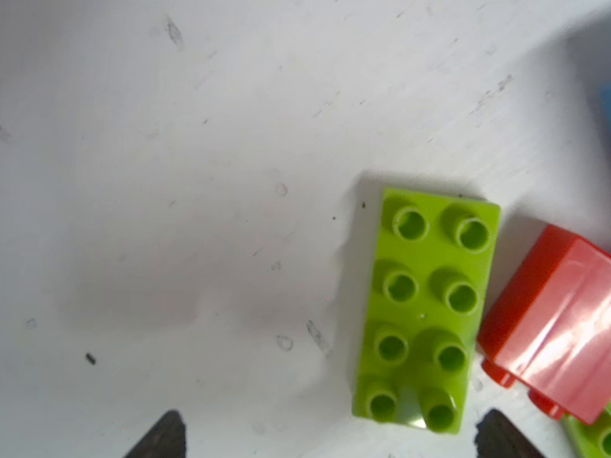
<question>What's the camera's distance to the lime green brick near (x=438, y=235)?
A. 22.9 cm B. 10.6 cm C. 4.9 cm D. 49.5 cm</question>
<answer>B</answer>
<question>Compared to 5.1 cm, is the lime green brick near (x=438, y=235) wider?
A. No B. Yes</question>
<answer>A</answer>
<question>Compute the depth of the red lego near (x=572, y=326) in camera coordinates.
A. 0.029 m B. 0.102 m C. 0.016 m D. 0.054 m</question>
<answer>B</answer>
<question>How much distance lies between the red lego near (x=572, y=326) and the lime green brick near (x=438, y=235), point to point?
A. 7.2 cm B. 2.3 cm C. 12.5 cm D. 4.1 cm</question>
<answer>D</answer>
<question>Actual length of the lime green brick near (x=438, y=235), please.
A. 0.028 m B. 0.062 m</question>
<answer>B</answer>
